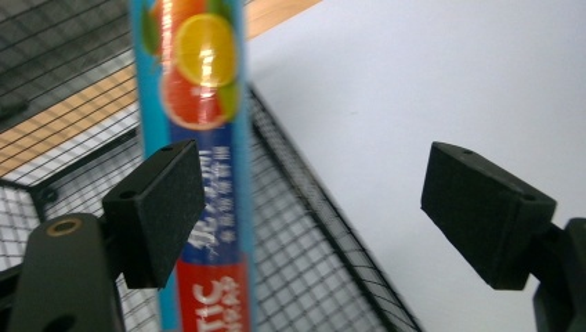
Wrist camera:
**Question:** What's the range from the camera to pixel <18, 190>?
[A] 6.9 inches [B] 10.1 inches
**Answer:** B

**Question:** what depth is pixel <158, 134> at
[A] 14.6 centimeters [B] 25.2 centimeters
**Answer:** A

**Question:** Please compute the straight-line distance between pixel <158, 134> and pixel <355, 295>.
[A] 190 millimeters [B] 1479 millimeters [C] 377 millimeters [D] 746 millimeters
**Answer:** A

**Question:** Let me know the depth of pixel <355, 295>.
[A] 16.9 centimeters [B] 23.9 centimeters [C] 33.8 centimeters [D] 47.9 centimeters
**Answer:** B

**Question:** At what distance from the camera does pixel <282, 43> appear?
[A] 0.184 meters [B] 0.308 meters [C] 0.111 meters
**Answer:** B

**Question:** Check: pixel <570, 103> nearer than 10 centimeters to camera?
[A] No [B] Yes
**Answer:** A

